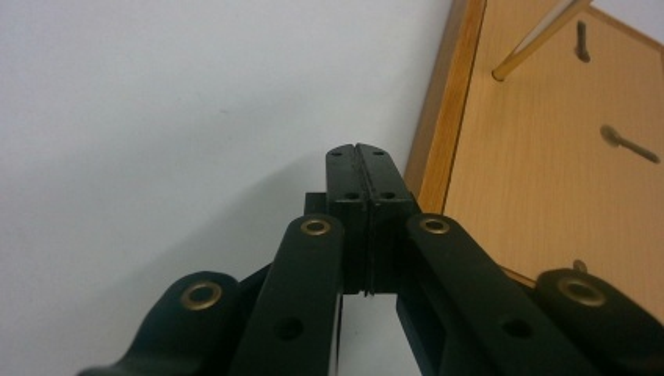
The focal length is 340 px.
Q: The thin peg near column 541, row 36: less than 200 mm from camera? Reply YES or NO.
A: YES
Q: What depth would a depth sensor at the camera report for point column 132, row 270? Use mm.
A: roughly 99 mm
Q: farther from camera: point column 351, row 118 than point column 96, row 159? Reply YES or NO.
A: YES
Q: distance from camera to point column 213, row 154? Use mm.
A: roughly 119 mm
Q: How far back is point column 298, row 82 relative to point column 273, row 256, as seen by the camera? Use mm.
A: roughly 30 mm
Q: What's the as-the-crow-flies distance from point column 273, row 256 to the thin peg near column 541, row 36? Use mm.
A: roughly 121 mm
